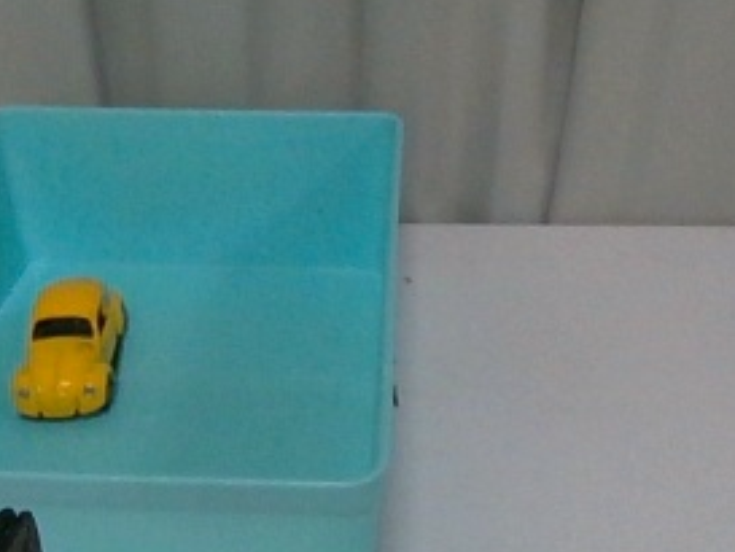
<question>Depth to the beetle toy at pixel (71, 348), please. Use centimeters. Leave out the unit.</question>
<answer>52.1</answer>
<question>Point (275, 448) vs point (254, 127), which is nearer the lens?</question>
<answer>point (275, 448)</answer>
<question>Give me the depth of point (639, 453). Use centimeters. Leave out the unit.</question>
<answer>51.4</answer>
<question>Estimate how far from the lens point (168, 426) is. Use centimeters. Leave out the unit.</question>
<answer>51.8</answer>
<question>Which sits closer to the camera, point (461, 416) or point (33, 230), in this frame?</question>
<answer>point (461, 416)</answer>
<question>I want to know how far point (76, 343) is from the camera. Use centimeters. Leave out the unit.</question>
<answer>52.2</answer>
